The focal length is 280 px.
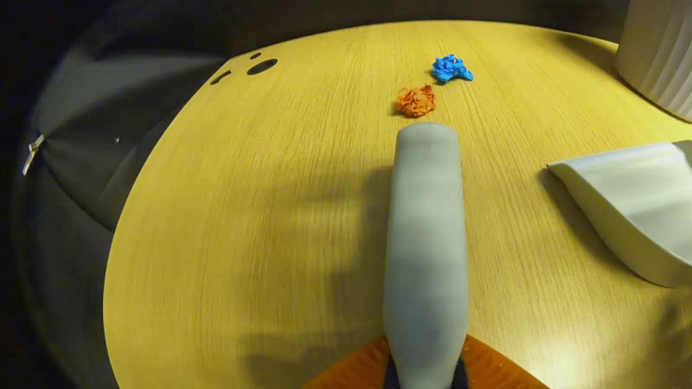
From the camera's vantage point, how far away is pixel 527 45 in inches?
11.49

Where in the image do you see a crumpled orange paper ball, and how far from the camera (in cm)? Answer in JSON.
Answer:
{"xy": [414, 100], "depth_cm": 23.6}

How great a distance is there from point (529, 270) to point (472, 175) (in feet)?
0.283

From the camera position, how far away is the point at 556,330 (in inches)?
4.13

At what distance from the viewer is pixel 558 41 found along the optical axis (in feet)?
0.970

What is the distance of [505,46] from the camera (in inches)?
11.58

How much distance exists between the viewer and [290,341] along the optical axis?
149 millimetres

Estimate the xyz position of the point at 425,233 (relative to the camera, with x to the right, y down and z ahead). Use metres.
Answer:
(0.034, 0.019, 0.114)

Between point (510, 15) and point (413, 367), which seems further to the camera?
point (510, 15)

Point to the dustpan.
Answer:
(673, 218)

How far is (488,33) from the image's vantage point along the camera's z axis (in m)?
0.327

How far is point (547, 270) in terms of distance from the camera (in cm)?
12.7

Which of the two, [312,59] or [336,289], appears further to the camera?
[312,59]

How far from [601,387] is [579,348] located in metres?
0.040

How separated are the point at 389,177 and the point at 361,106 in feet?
0.336

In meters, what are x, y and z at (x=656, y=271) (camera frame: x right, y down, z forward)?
(0.188, 0.051, 0.082)

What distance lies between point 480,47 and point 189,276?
1.444ft

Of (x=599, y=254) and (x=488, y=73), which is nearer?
(x=599, y=254)

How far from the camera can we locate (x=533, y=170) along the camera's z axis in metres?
0.171

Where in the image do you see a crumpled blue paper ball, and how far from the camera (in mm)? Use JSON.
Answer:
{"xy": [451, 68], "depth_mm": 256}
